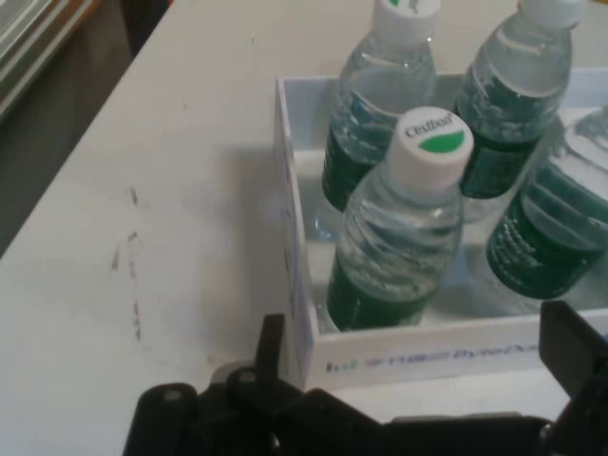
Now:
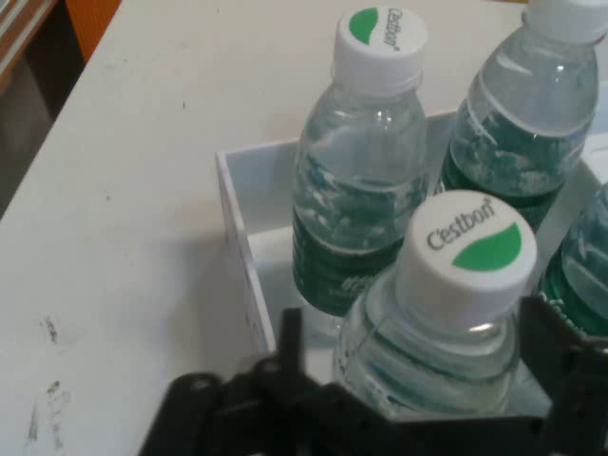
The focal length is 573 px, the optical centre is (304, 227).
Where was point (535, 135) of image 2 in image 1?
[518, 94]
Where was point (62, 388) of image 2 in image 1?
[138, 238]
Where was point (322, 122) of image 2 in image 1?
[359, 61]
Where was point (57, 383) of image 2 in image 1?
[135, 234]
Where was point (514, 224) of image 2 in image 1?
[462, 130]
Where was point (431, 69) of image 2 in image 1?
[468, 40]
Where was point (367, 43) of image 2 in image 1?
[396, 5]
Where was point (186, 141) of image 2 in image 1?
[251, 71]
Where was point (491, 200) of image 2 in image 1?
[452, 115]
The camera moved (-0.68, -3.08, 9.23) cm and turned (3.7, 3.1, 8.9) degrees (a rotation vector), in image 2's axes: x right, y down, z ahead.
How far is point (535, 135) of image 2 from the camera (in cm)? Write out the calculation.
In image 1: (518, 94)
Lens distortion: small
Without the rotation = (518, 94) rotated by (-3.7, -3.1, -8.9) degrees = (461, 106)
Shift in x = 461 - 535 = -74 px
Pixels from centre = 461 - 304 = 157 px
Depth = (focal length * move right - pixels from centre * move ahead) / shift = (573 * (-0.68) - 157 * 9.23) / (-74) = (-389.64 - 1449.11) / (-74) = -1838.75 / (-74) = 24.8 cm
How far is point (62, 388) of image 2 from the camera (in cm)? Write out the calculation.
In image 1: (138, 238)
Lens distortion: small
Without the rotation = (138, 238) rotated by (-3.7, -3.1, -8.9) degrees = (110, 304)
Shift in y = 304 - 388 = -84 px
Pixels from centre = 304 - 227 = 77 px
Depth = (focal length * move down - pixels from centre * move ahead) / shift = (573 * (-3.08) - 77 * 9.23) / (-84) = (-1764.84 - 710.71) / (-84) = -2475.55 / (-84) = 29.5 cm
